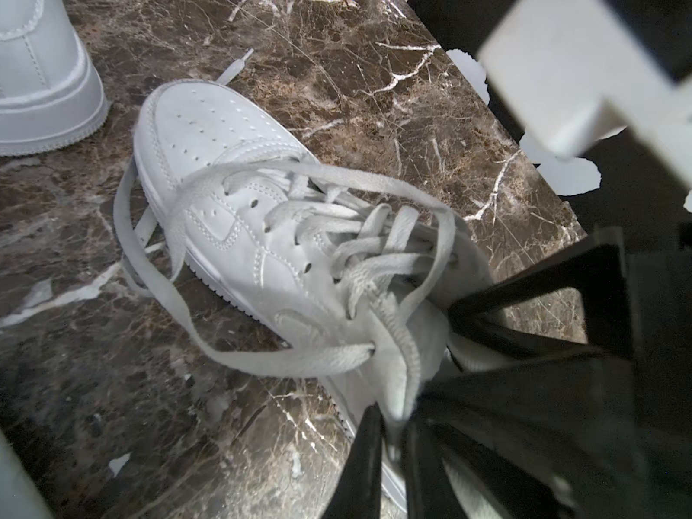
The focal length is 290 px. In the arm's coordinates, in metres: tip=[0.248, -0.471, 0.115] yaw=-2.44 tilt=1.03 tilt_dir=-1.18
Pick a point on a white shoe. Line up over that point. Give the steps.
White shoe: pixel (42, 92)
Going straight down, the gripper lands at: (388, 416)
Error right in the picture ≈ -0.151 m
Error up in the picture ≈ 0.121 m
Picture right, in the arm's axes = (cos(yaw), sin(yaw)) = (cos(-2.44), sin(-2.44)) = (-0.764, -0.645)
Picture up, in the arm's axes = (-sin(yaw), cos(yaw)) = (0.645, -0.764)
Move = error right × picture right + error up × picture up = -0.151 × (-0.764, -0.645) + 0.121 × (0.645, -0.764) = (0.193, 0.005) m
Target = tip + move = (0.248, -0.471) + (0.193, 0.005) = (0.441, -0.466) m
Length of the move = √(0.193² + 0.005²) = 0.193 m
Already lined up (within 0.02 m)? 0.193 ≥ 0.02, so no
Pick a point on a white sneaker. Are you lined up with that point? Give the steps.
White sneaker: pixel (246, 242)
Going straight down, the gripper lands at: (388, 416)
Error right in the picture ≈ -0.054 m
Error up in the picture ≈ 0.065 m
Picture right, in the arm's axes = (cos(yaw), sin(yaw)) = (cos(-2.44), sin(-2.44)) = (-0.764, -0.645)
Picture up, in the arm's axes = (-sin(yaw), cos(yaw)) = (0.645, -0.764)
Move = error right × picture right + error up × picture up = -0.054 × (-0.764, -0.645) + 0.065 × (0.645, -0.764) = (0.083, -0.015) m
Target = tip + move = (0.248, -0.471) + (0.083, -0.015) = (0.331, -0.486) m
Length of the move = √(0.083² + (-0.015)²) = 0.084 m
Lined up (within 0.02 m)? 0.084 ≥ 0.02, so no
